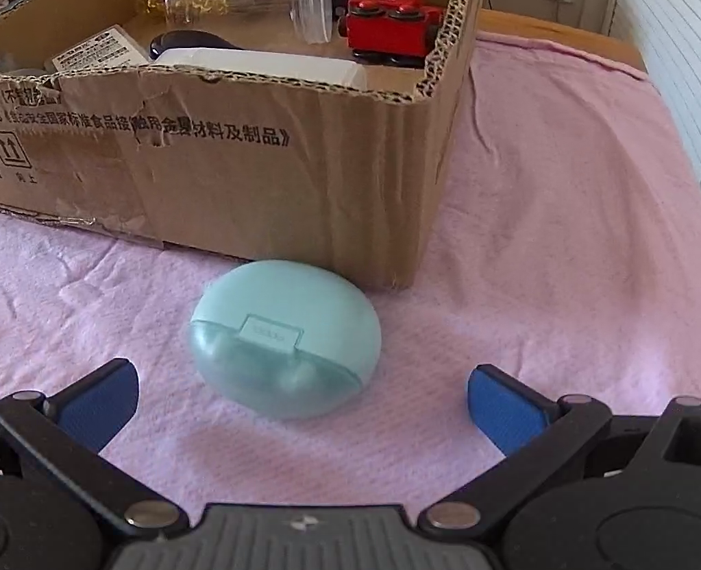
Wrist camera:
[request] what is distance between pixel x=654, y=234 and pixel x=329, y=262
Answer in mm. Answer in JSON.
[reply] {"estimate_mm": 141}
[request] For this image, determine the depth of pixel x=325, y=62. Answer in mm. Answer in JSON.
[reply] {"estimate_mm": 174}
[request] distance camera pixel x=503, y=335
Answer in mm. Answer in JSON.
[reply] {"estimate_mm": 168}
